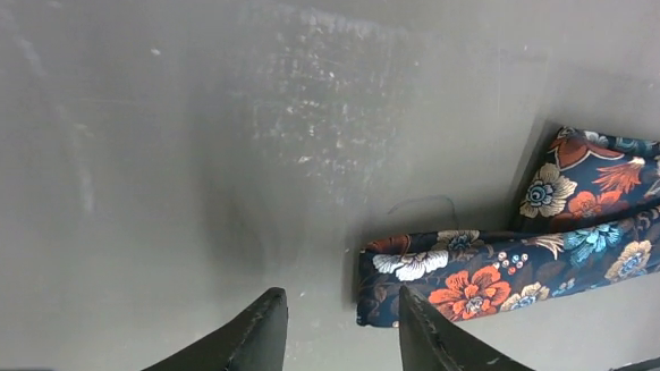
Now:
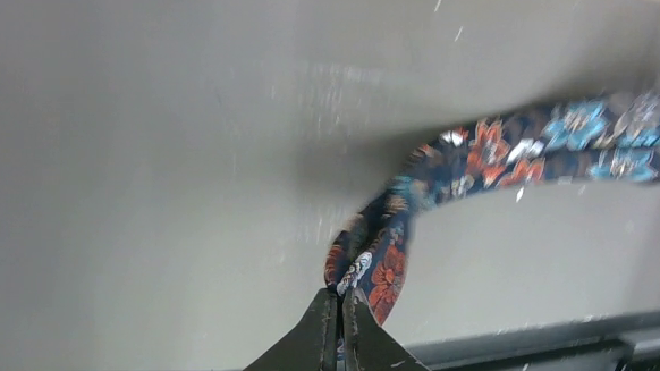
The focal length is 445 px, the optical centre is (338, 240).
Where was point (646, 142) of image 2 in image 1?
out of view
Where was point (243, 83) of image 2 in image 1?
[86, 30]
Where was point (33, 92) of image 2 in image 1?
out of view
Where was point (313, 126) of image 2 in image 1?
[244, 119]
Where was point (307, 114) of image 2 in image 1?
[232, 96]
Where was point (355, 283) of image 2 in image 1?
moved
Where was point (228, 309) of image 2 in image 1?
out of view
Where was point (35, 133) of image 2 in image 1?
out of view
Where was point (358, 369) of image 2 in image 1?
on the gripper
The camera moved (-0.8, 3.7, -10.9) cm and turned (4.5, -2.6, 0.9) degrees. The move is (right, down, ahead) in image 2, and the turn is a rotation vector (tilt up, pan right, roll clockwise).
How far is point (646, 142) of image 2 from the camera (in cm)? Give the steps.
In image 1: out of view, so can't triangulate
Estimated depth: about 28.9 cm
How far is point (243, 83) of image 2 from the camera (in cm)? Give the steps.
In image 1: (86, 30)
Lens distortion: small
Without the rotation = (86, 30) rotated by (-4.5, 2.6, -0.9) degrees = (117, 79)
Shift in x = 117 - 243 = -126 px
Pixels from centre = 117 - 338 = -221 px
Depth = (focal length * move right - pixels from centre * move ahead) / shift = (445 * (-0.8) - (-221) * (-10.9)) / (-126) = (-356 - 2408.9) / (-126) = -2764.9 / (-126) = 21.9 cm
